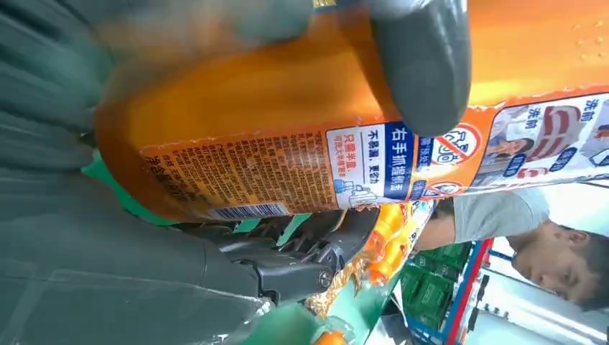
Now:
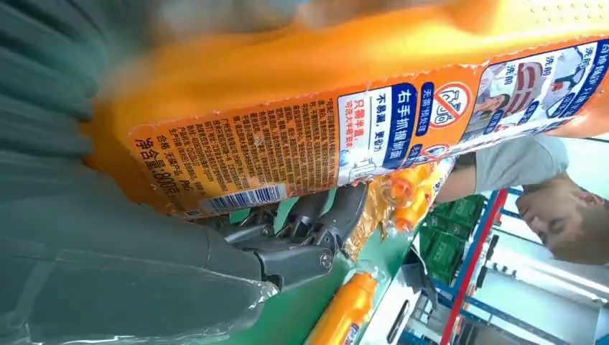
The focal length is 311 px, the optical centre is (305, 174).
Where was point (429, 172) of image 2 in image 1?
[403, 223]
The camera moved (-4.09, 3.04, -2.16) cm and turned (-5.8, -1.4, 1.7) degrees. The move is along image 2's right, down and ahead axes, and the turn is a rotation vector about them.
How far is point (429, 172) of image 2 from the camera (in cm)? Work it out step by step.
In image 1: (403, 223)
Lens distortion: small
With the camera's turn undone = (403, 223) rotated by (5.8, 1.4, -1.7) degrees = (411, 188)
Parallax in x = 411 − 429 = -18 px
Pixels from centre = 411 − 305 = 106 px
Depth = (focal length × move right − pixels from centre × move ahead) ÷ parallax = (311 × (-4.09) − 106 × (-2.16)) ÷ (-18) = (-1271.99 − (-228.96)) ÷ (-18) = -1043.03 ÷ (-18) = 57.9 cm
